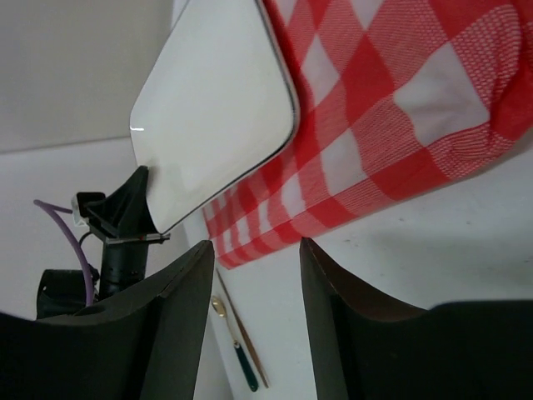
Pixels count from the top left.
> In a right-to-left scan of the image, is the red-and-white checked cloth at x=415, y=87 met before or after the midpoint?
Before.
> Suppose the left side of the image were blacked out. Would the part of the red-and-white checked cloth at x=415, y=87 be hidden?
No.
